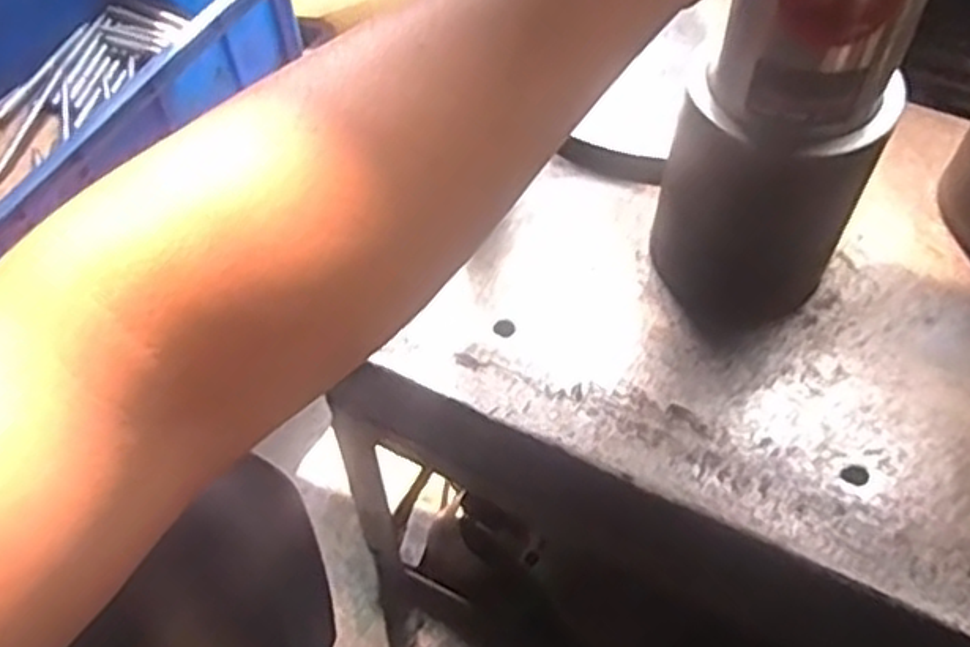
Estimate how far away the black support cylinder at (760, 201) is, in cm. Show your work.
Endpoints: (705, 70), (705, 326)
Physical span ≈ 15.4 cm
Span in the image = 326 - 70 = 256 px
Focal length ≈ 920 px
Depth = focal length · physical span / span in the image = 920 · 15.4 / 256 = 55.3 cm
